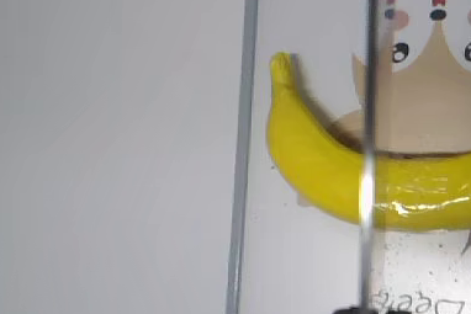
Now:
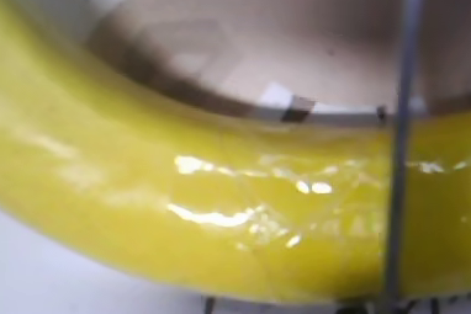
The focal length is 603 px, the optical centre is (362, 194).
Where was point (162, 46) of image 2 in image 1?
[353, 136]
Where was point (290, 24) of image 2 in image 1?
[405, 124]
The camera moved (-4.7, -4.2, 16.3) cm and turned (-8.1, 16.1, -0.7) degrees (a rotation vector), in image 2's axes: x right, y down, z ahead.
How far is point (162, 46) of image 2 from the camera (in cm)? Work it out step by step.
Match in image 1: (353, 136)
Lens distortion: small
With the camera's turn undone = (353, 136) rotated by (8.1, -16.1, 0.7) degrees = (177, 42)
Disparity in x = 177 - 162 = 15 px
Pixels from centre = 177 - 362 = -185 px
Depth = (focal length · move right - pixels from centre · move ahead) / disparity = (603 · (-4.7) - (-185) · 16.3) / 15 = (-2834.1 - (-3015.5)) / 15 = 181.4 / 15 = 12.1 cm
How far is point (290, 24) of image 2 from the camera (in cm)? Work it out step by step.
Match in image 1: (405, 124)
Lens distortion: small
With the camera's turn undone = (405, 124) rotated by (8.1, -16.1, 0.7) degrees = (234, 32)
Disparity in x = 234 - 290 = -56 px
Pixels from centre = 234 - 362 = -128 px
Depth = (focal length · move right - pixels from centre · move ahead) / disparity = (603 · (-4.7) - (-128) · 16.3) / (-56) = (-2834.1 - (-2086.4)) / (-56) = -747.7 / (-56) = 13.4 cm
